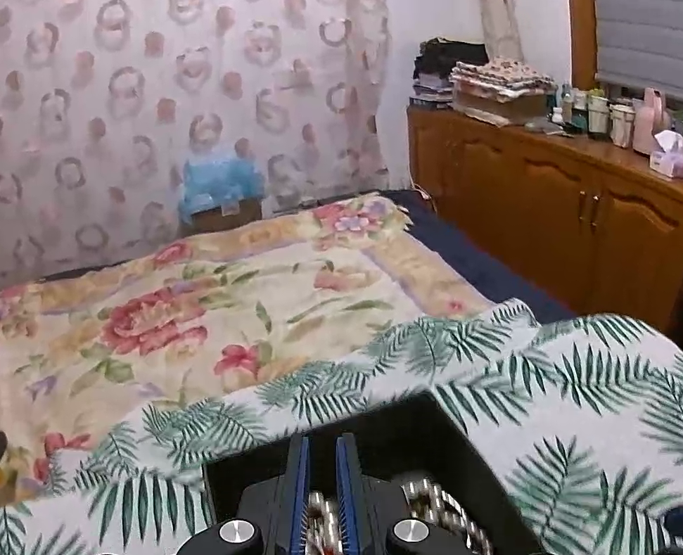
Verify: the black box near (437, 424) has smaller depth from the camera than point (677, 417).
(A) Yes
(B) No
Answer: (A)
Verify: point (268, 141) has smaller depth from the camera than point (148, 506).
(A) No
(B) Yes
Answer: (A)
Verify: point (610, 504) has smaller depth from the camera than point (181, 96).
(A) No
(B) Yes
Answer: (B)
